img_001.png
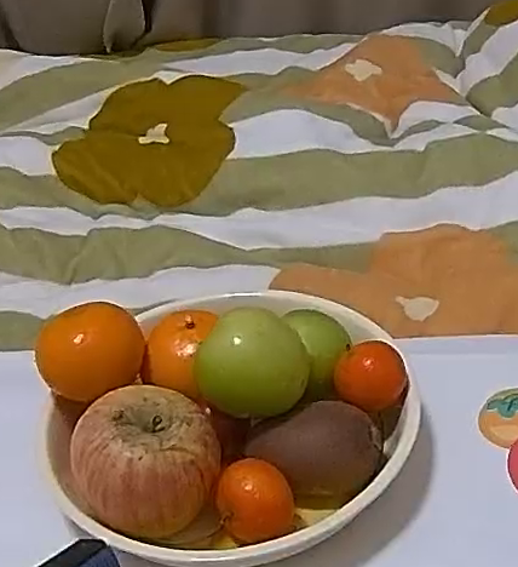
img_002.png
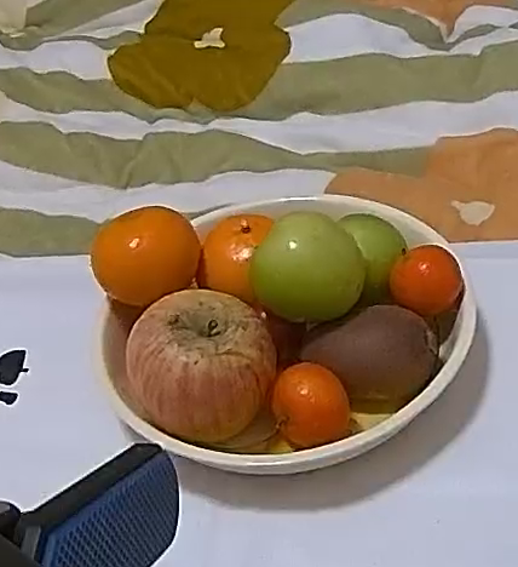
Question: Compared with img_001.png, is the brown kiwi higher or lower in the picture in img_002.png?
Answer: Higher

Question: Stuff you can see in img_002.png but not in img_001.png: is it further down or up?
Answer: Down

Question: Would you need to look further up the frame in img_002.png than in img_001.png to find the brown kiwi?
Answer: Yes

